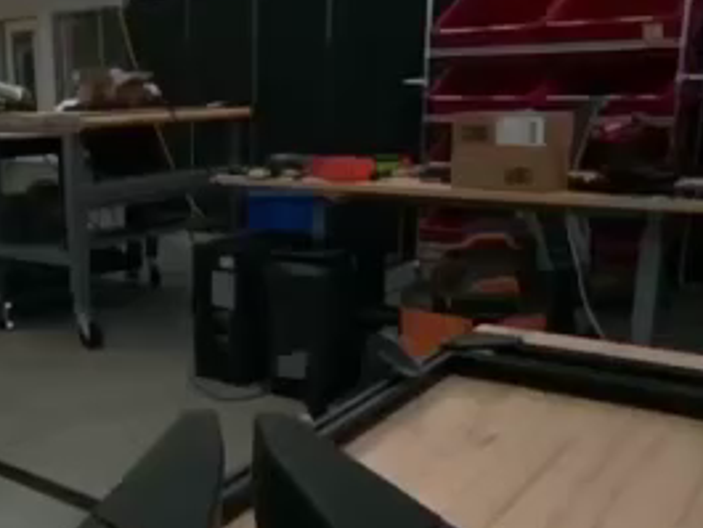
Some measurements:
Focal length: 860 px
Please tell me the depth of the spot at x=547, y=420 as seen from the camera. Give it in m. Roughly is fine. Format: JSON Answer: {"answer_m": 0.7}
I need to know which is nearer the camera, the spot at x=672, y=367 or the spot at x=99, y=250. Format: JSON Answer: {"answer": "spot at x=672, y=367"}
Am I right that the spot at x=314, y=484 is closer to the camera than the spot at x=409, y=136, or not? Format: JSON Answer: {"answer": true}
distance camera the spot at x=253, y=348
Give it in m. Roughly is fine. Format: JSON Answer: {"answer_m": 3.4}
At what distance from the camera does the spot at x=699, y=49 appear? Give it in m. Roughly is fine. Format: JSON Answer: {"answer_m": 3.9}
